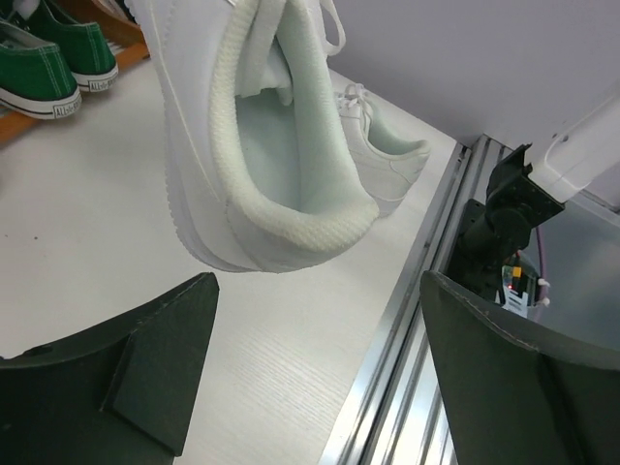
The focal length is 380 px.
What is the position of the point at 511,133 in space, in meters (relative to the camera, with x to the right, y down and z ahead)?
(0.365, -0.185, 0.696)

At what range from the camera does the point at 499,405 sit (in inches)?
3.28

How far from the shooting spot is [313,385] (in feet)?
1.16

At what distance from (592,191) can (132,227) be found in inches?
29.46

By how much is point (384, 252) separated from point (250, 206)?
366 mm

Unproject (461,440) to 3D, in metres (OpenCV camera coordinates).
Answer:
(0.041, 0.058, 0.106)

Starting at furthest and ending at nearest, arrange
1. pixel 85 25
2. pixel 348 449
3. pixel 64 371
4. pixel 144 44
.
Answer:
pixel 144 44 → pixel 85 25 → pixel 348 449 → pixel 64 371

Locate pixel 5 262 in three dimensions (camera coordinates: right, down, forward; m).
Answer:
(-0.279, 0.026, 0.337)

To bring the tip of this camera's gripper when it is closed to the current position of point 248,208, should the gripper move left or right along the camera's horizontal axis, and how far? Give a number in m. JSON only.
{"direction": "left", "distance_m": 0.024}

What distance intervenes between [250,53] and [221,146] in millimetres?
40

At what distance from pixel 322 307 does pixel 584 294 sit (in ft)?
1.32

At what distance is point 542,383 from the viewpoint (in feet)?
0.22

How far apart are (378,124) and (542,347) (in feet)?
1.44

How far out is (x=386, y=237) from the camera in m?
0.49

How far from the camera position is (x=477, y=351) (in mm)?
95

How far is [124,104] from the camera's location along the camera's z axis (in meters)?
0.50

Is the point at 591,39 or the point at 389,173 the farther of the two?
the point at 591,39

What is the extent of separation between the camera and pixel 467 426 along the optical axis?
0.10 meters

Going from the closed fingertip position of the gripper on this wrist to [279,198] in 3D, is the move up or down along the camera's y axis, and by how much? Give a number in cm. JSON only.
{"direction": "up", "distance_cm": 3.5}

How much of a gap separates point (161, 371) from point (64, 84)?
0.43 metres

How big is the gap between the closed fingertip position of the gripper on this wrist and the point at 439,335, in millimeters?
49

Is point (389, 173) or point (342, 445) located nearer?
point (342, 445)

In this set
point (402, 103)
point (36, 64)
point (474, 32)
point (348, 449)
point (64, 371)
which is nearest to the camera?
point (64, 371)

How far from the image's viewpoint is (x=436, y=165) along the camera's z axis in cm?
62.5

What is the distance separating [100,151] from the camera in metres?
0.44

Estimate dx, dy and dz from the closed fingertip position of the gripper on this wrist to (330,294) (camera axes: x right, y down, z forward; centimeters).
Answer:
(1.6, 4.9, 26.8)

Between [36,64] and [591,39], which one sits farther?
[591,39]
